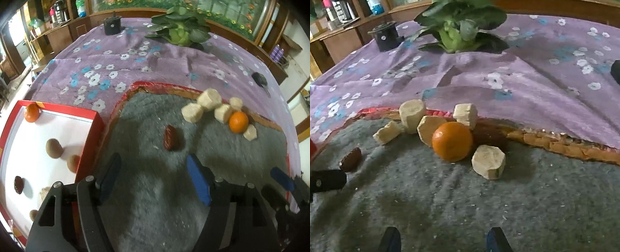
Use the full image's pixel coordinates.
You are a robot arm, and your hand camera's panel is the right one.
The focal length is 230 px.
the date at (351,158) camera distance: 22 centimeters
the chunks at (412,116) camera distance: 22 centimeters
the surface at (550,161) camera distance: 18 centimeters
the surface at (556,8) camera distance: 102 centimeters
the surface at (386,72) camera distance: 41 centimeters
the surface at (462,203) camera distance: 17 centimeters
